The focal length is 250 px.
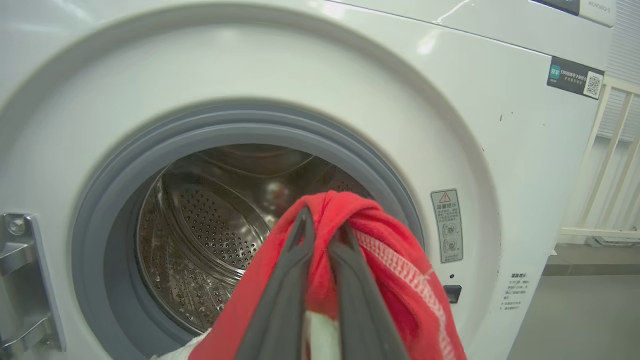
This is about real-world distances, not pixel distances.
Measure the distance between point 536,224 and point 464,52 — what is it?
179mm

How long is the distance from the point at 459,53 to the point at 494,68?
3.3cm

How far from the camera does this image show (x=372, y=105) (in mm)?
198

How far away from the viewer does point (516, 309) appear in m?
0.261

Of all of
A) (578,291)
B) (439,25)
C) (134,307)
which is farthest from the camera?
(578,291)

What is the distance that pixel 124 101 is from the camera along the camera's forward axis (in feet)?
0.580

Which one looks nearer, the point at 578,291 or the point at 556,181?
the point at 556,181

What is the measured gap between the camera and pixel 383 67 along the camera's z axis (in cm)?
18.8

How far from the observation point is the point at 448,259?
0.829 ft

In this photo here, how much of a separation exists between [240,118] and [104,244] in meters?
0.166

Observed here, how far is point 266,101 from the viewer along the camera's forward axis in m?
0.189

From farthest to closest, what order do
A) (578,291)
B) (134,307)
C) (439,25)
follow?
(578,291)
(134,307)
(439,25)

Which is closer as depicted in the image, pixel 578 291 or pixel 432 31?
pixel 432 31

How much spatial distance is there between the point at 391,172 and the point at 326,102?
83 mm

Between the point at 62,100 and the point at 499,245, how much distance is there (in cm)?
39.7

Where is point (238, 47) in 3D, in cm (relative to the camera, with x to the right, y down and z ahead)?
(-6.1, -10.8, 17.5)

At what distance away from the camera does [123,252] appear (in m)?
0.235

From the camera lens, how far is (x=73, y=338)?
23.0 cm

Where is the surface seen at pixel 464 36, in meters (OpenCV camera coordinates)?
(0.106, -0.118, 0.175)

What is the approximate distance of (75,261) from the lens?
0.678 ft

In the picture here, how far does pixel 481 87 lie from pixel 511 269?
184mm

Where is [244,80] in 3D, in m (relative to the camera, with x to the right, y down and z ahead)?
(-0.058, -0.086, 0.182)
